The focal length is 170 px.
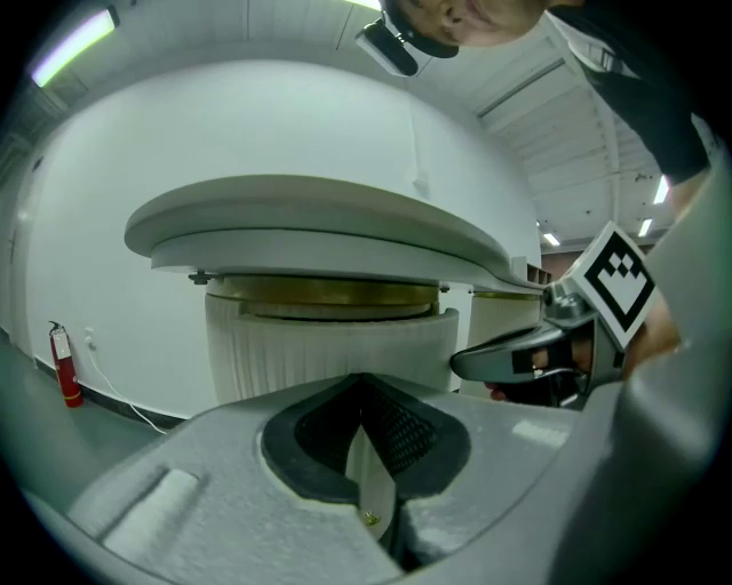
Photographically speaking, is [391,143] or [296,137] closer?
[296,137]

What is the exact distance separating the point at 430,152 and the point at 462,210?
0.42 meters

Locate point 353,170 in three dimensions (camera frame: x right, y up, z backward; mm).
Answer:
(-49, 554, -699)

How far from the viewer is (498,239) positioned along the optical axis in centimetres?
108.6

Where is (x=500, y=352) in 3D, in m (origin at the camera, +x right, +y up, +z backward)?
(0.106, -0.048, -0.110)

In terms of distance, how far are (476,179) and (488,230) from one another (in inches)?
15.51

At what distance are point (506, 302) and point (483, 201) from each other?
92.4 centimetres

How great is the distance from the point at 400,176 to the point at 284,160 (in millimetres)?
562

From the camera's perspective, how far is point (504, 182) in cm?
119.4

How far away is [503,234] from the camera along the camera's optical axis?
112.6cm

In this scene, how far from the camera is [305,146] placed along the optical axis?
24.39 inches

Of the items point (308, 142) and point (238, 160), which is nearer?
point (238, 160)

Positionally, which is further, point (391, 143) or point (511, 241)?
point (511, 241)

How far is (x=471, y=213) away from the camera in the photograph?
97.5 cm

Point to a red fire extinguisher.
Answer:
(66,365)

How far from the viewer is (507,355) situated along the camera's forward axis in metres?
0.11

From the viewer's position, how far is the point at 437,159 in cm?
87.8

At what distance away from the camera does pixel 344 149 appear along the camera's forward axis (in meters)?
0.68
